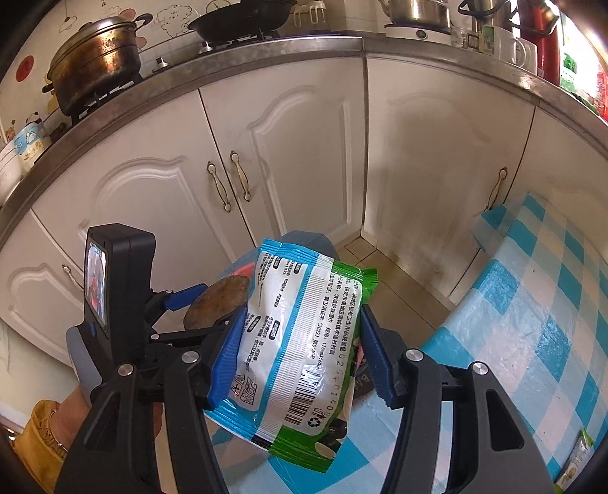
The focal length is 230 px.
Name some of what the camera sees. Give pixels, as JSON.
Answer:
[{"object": "blue-checked cloth", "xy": [540, 304]}, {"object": "small green packet", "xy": [578, 456]}]

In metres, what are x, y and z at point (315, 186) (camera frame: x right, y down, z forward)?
(0.026, -0.176, 0.619)

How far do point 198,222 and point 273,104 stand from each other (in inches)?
11.70

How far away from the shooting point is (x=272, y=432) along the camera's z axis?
3.26 inches

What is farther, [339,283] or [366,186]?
[366,186]

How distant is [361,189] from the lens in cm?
74.3

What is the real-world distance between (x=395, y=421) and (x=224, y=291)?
193 mm

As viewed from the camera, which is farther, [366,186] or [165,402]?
[366,186]

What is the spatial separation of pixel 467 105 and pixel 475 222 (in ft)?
0.867

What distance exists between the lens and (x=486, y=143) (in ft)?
1.041

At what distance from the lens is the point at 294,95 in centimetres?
41.4

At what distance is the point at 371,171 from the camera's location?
26.50 inches

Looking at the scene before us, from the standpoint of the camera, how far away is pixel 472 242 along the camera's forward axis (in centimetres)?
47.5

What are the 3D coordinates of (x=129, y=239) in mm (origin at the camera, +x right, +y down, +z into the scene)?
(-89, -6, 94)

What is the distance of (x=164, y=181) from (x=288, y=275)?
386mm

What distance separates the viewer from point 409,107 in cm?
42.6

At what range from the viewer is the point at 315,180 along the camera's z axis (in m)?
0.604

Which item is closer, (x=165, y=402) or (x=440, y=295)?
(x=165, y=402)
